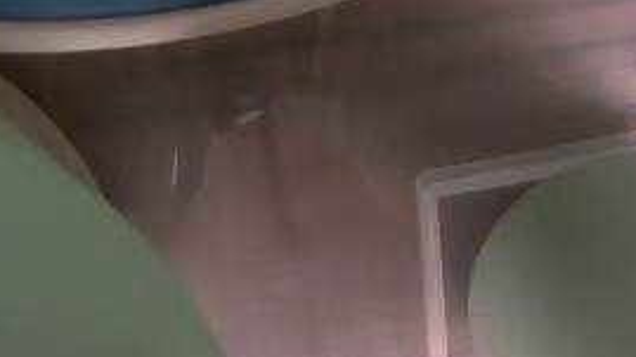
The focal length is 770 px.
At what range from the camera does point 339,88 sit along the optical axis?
15.4 cm

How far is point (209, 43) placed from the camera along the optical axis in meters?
0.146

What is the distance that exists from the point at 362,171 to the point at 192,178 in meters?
0.035

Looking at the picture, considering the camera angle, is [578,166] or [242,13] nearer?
[242,13]

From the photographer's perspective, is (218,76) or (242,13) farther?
(218,76)

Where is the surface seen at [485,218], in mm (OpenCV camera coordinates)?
(36, 9, 171)

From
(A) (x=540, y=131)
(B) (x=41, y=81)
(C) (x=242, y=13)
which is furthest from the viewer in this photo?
(A) (x=540, y=131)

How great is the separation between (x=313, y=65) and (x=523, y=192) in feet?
0.177

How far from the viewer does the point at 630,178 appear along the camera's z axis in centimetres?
14.8

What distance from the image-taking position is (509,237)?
0.157 meters

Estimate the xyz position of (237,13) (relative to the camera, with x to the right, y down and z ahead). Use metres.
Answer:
(-0.008, -0.017, 0.079)

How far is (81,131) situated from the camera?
0.149 meters

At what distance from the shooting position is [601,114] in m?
0.165

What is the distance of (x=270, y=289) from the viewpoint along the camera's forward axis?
17.1cm

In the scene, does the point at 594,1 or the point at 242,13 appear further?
the point at 594,1

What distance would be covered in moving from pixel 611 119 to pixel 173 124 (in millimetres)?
91

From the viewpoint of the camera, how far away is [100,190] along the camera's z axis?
0.155m

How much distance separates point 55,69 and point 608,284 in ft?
0.341

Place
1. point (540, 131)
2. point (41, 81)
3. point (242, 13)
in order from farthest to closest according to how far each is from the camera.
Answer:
point (540, 131) > point (41, 81) > point (242, 13)

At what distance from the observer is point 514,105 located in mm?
161

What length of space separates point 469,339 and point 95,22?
0.134 m

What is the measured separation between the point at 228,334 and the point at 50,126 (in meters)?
0.062

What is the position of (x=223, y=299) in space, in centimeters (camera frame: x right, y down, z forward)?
(-2.1, 2.7, 17.0)
